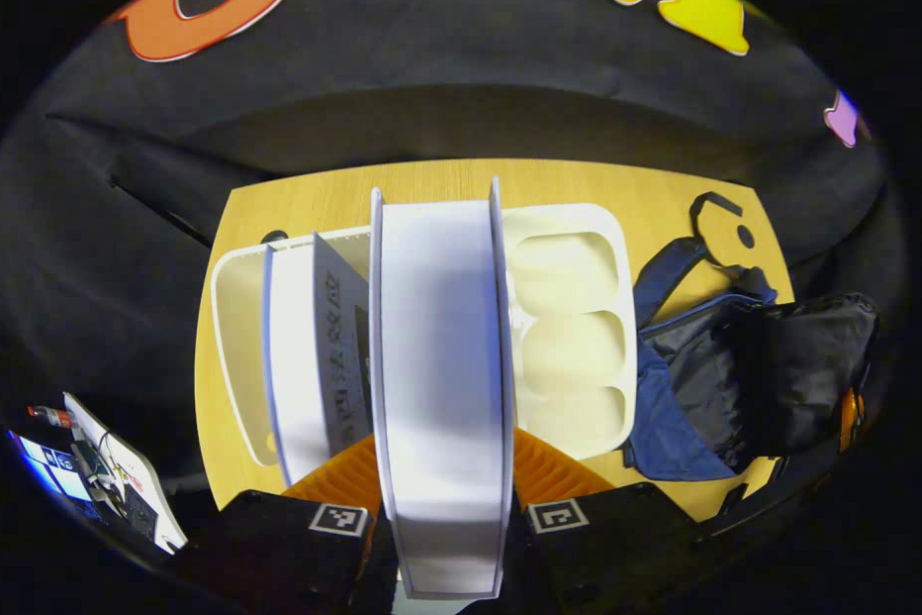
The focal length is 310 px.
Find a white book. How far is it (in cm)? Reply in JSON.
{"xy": [442, 391], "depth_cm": 9.8}
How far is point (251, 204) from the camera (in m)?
0.459
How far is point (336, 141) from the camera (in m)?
0.401
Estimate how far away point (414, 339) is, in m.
0.103
